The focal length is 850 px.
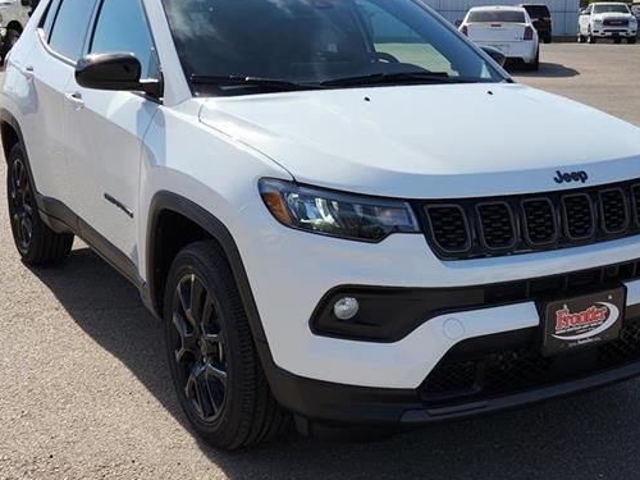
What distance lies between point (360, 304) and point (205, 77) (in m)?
1.39

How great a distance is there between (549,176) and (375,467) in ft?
4.18

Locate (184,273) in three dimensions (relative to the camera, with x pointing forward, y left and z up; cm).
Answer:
(331, 52, -13)

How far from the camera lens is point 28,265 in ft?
18.8

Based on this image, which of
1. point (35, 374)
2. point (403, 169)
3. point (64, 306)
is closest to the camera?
point (403, 169)

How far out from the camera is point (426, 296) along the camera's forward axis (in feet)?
8.67

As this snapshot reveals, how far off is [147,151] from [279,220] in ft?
3.43

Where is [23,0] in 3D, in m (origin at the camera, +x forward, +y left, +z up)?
(21.78, 7.56, 6.11)

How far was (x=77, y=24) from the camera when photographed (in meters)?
4.82

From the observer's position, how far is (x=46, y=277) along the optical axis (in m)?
5.55

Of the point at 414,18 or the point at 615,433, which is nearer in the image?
the point at 615,433

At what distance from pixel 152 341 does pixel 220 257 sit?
1.56 m

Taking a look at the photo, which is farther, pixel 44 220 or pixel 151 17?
pixel 44 220

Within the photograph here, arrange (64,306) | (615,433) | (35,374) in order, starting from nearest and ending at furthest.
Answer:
(615,433), (35,374), (64,306)

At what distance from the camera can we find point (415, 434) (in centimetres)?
348

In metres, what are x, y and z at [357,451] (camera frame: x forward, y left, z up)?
(3.36, -0.15, -0.83)

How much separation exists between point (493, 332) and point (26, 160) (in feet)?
12.0

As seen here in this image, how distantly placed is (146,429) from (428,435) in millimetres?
1156

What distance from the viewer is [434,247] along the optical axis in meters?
2.66

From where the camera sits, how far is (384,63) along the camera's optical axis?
13.4 ft

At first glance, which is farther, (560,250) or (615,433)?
(615,433)

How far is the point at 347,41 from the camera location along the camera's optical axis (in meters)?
4.12

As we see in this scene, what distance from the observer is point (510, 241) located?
2745mm
